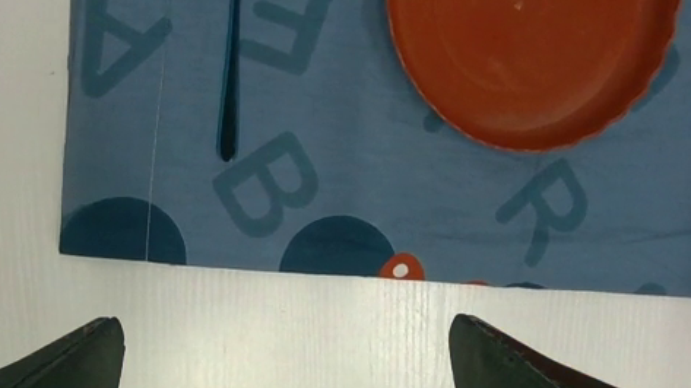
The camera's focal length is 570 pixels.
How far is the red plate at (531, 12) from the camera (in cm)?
34.4
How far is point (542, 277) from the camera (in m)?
0.36
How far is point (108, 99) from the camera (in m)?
0.32
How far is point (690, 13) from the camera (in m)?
0.35
